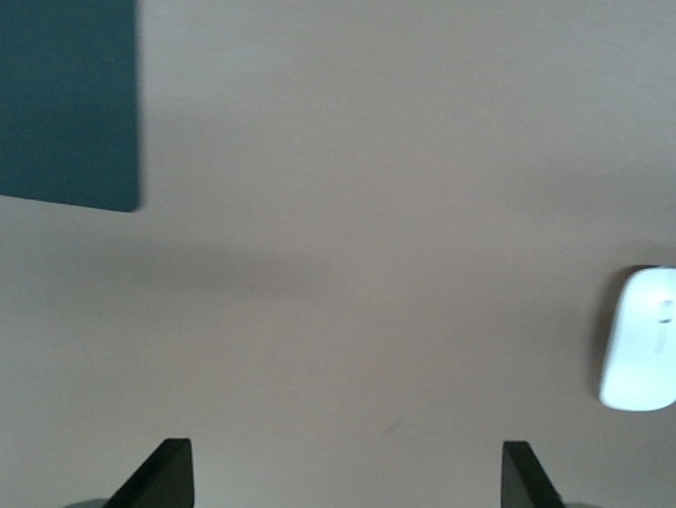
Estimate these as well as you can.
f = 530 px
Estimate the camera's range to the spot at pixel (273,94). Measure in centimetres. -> 35.0
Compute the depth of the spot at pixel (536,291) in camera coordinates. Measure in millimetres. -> 363
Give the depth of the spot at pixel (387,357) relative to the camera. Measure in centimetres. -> 39.5
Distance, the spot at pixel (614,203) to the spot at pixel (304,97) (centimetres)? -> 21.6
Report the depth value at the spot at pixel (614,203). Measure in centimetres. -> 33.8
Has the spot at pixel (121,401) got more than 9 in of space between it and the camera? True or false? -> true
